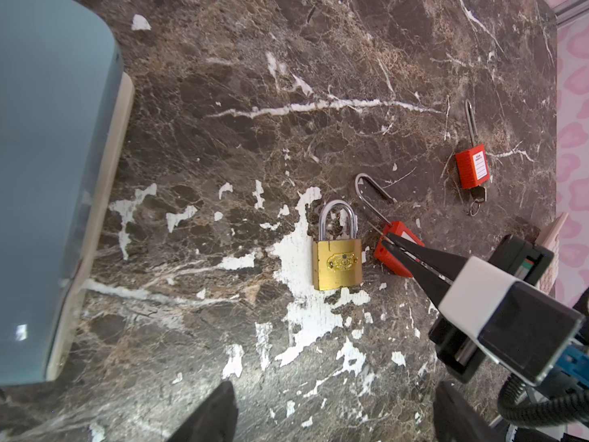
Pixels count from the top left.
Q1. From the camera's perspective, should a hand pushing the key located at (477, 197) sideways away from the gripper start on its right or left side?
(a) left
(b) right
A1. a

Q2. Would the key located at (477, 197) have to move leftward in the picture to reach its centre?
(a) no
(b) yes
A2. b

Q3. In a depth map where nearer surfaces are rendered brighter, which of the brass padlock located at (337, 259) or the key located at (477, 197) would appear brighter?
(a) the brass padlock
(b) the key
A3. a

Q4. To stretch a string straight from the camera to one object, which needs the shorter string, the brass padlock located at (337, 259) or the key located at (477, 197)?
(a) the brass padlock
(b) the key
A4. a

